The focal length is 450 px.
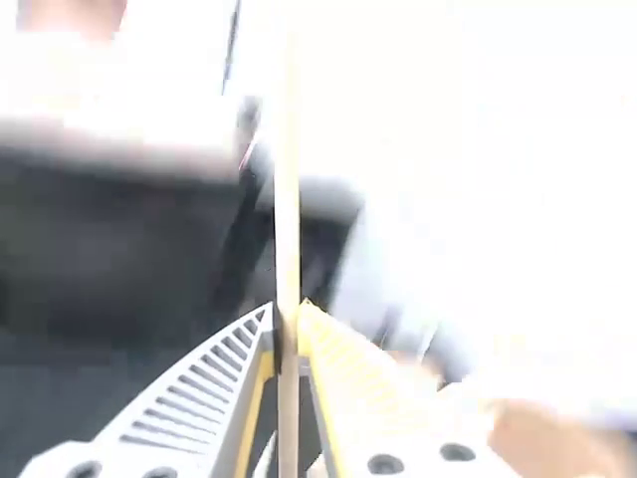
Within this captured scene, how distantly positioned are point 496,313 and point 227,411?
1098 mm

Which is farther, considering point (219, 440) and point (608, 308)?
point (608, 308)

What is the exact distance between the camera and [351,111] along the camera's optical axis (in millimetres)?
1468

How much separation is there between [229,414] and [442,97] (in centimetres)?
143.6

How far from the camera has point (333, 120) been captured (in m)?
1.493

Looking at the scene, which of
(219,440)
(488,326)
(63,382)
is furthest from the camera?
(488,326)

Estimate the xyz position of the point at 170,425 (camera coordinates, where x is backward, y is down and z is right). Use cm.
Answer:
(-8.2, 3.5, -2.5)

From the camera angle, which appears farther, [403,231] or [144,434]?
[403,231]

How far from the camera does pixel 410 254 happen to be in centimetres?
153.5

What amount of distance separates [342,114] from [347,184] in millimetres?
233

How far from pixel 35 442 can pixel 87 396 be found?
6.7 centimetres

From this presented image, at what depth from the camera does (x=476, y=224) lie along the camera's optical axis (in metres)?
1.200

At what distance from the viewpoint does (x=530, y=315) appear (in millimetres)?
959

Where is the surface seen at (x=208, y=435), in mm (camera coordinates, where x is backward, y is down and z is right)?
(-80, 36, -17)

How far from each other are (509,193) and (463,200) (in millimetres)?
194

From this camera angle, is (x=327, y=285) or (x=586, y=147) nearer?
(x=586, y=147)

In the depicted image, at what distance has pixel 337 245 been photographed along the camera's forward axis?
4.982ft

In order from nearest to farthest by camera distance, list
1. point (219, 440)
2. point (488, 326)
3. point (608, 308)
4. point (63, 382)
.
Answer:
point (219, 440)
point (63, 382)
point (608, 308)
point (488, 326)

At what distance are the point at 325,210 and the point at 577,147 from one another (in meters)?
0.744

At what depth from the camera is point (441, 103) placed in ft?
4.557

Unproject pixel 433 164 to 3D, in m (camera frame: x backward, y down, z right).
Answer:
(-1.449, -0.219, 0.403)

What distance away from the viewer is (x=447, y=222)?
1.339 metres

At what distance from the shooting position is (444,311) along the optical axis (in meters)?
1.294
